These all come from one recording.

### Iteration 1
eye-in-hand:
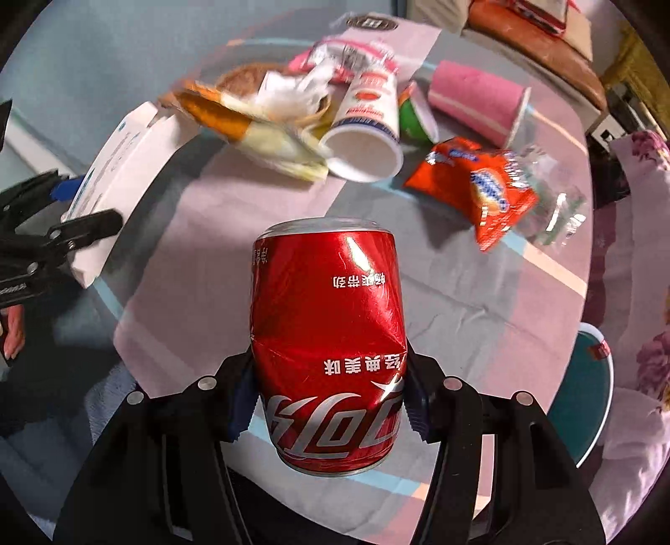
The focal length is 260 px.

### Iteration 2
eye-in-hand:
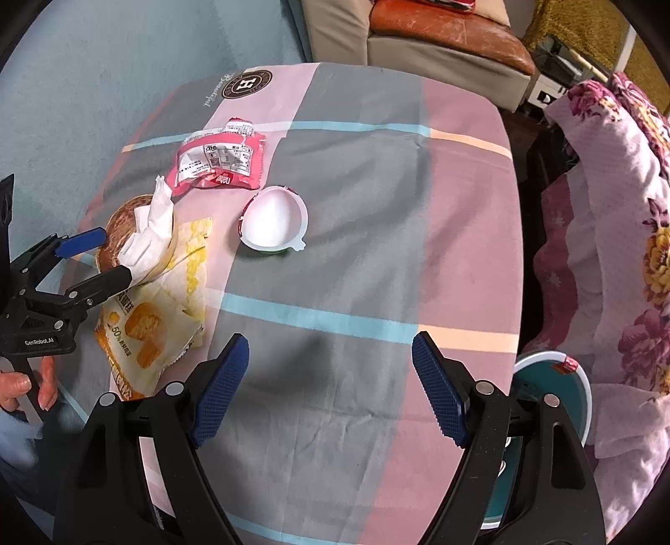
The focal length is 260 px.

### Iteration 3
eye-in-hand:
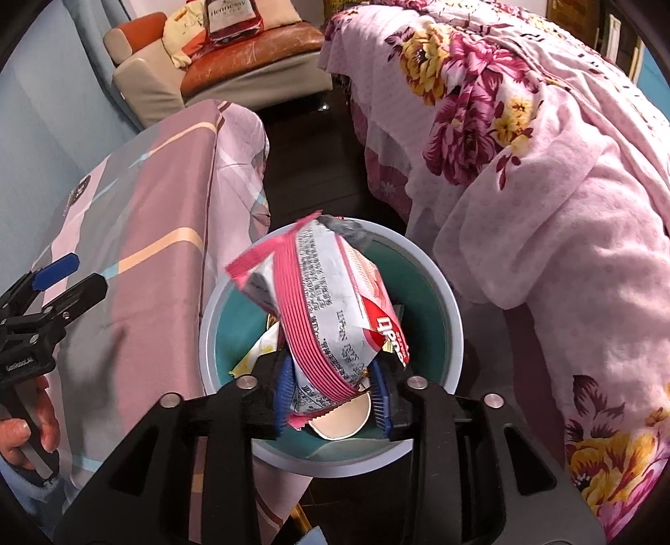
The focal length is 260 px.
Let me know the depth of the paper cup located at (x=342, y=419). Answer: 24.7 centimeters
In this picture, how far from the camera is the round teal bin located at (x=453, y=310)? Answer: 19.4 centimeters
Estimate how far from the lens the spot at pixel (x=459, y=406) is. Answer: 6.6 centimeters
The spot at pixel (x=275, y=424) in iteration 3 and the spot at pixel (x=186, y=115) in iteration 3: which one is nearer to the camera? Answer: the spot at pixel (x=275, y=424) in iteration 3
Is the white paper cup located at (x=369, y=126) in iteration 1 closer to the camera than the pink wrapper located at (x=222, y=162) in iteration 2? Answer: yes
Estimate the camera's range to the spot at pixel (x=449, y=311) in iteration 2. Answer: 18.2 centimeters
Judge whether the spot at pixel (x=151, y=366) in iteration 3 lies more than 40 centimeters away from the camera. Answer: no
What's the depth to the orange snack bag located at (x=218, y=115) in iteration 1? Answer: 13.7 centimeters
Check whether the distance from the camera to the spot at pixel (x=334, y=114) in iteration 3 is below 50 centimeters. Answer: no
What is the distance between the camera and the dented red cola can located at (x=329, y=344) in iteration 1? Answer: 8.1 centimeters
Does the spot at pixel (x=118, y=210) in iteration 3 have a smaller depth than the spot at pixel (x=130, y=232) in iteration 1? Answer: no
